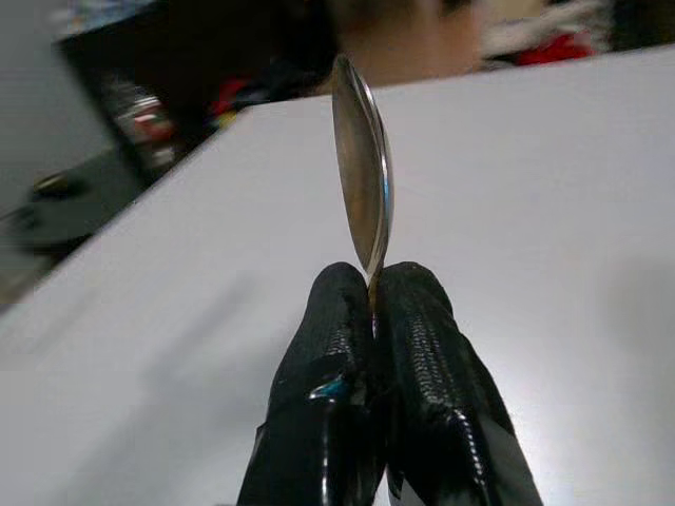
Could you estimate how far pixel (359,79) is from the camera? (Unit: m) around 0.100 metres
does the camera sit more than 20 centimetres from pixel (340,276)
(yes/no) no
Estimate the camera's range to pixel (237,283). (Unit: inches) around 14.8 inches
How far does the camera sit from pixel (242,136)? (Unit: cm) around 77.1 centimetres
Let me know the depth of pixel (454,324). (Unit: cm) around 7.3 centimetres
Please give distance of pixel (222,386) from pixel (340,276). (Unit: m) around 0.236 metres
